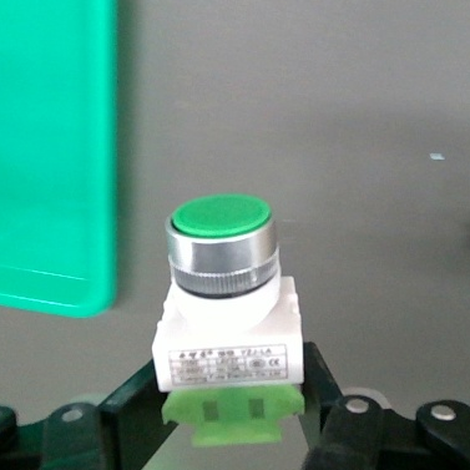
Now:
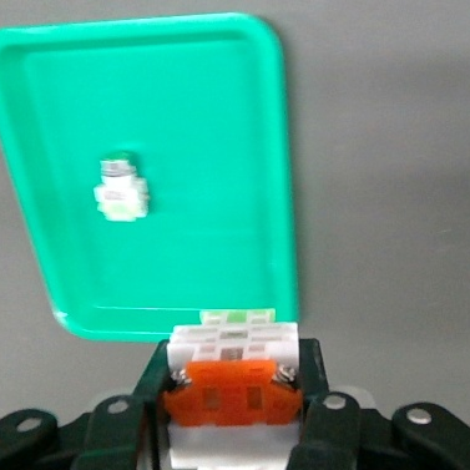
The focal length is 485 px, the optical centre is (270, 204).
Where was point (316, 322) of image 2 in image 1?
[141, 304]
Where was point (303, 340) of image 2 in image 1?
on the gripper
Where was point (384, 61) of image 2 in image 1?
[236, 11]
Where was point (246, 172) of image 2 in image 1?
[72, 114]
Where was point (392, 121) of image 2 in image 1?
[239, 83]
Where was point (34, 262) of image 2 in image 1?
out of view
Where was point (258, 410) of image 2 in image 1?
moved
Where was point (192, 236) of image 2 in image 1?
[8, 180]
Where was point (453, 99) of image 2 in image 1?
[307, 69]
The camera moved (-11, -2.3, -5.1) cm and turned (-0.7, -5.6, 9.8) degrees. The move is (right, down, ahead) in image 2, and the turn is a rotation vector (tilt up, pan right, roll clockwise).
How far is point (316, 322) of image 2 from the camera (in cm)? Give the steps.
Same point in image 1: (141, 304)
Lens distortion: small
Without the rotation = (141, 304) rotated by (0.7, 5.6, -9.8) degrees = (208, 312)
Disparity in x = 208 - 316 = -108 px
Pixels from centre = 208 - 270 = -62 px
Depth = (focal length * move right - pixels from centre * move ahead) / disparity = (485 * (-11) - (-62) * (-5.1)) / (-108) = (-5335 - 316.2) / (-108) = -5651.2 / (-108) = 52.3 cm
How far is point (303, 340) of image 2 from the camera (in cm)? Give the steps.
Same point in image 1: it moves with the camera, so can't triangulate
Depth by eye: about 15.7 cm
